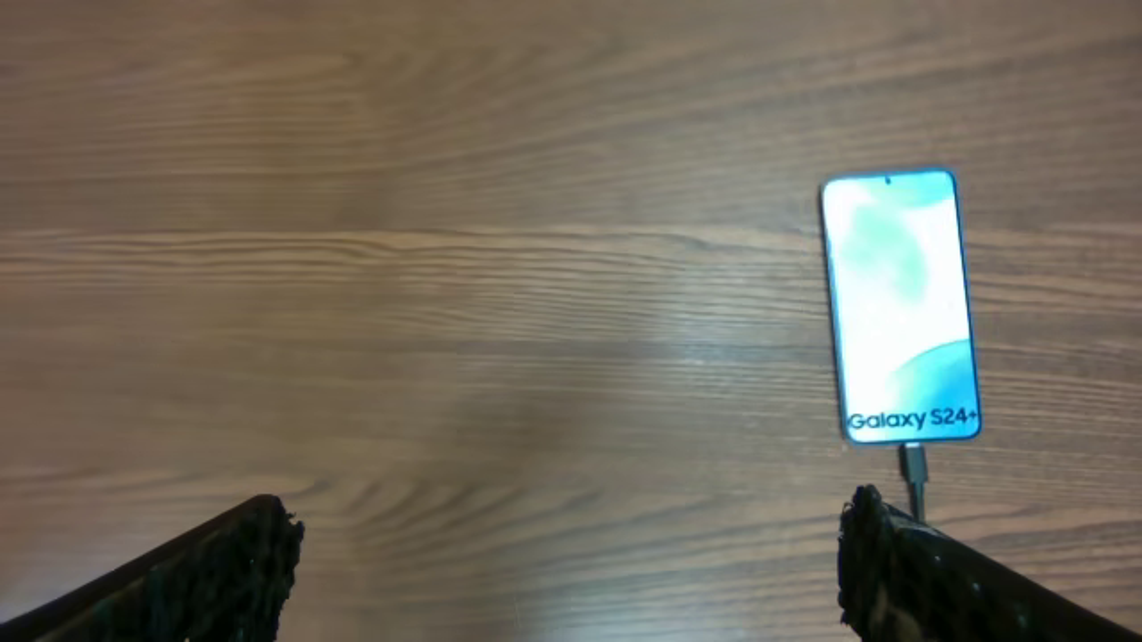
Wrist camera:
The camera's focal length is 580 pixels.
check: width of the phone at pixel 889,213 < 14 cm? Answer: Yes
